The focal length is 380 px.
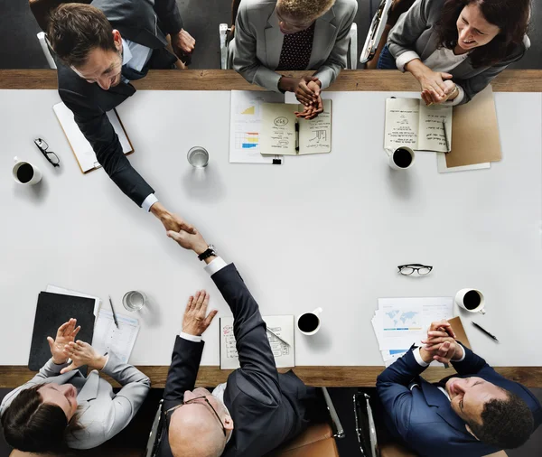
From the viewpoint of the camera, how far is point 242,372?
1.46 metres

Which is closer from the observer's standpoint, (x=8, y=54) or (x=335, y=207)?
(x=335, y=207)

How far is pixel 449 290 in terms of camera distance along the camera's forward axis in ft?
5.26

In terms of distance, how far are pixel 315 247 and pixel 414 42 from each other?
3.37ft

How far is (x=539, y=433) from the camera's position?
2254 millimetres

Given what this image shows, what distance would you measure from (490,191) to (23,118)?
2.03 meters

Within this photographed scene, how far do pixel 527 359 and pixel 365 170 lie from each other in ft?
3.36

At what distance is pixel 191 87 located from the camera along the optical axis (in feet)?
5.45

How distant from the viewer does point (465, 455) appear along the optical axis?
4.96 ft

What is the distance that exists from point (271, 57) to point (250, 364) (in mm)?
1266

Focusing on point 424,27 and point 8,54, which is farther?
point 8,54

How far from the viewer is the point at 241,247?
1.61m

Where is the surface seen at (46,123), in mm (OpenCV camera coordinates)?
(-966, -453, 1646)

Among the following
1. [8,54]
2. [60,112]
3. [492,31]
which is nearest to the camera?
[492,31]

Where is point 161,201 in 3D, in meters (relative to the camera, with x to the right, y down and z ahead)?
(-0.47, -0.11, 1.64)

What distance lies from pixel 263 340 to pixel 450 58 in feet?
4.58

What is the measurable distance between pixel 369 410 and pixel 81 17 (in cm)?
179

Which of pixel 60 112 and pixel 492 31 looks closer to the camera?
pixel 492 31

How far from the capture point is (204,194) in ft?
5.38

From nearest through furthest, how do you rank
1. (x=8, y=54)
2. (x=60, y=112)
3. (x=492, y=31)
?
1. (x=492, y=31)
2. (x=60, y=112)
3. (x=8, y=54)

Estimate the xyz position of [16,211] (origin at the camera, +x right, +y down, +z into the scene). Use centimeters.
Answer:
(-108, -7, 162)

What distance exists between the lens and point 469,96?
163 cm

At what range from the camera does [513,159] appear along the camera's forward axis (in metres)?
1.66
